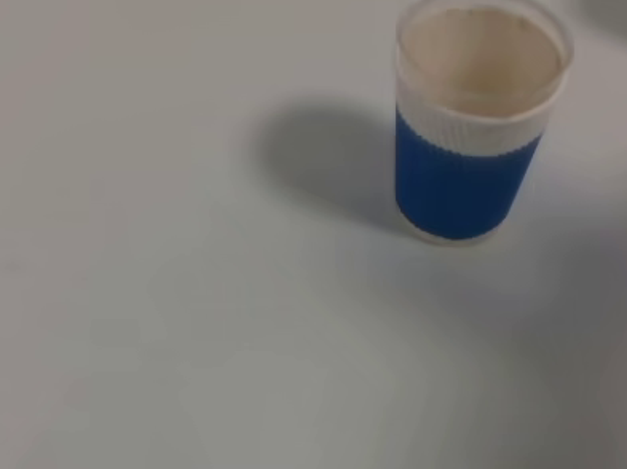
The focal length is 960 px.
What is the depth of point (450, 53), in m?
0.376
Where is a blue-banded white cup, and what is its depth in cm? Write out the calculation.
Location: (469, 141)
Opposite edges: (398, 114), (549, 114)
Span in pixels = 549 - 398 = 151 px
True span ≈ 5.6 cm
Depth = focal length × true span / span in pixels = 960 × 5.6 / 151 = 35.6 cm
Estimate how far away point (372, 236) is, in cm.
42.7
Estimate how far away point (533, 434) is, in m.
0.370
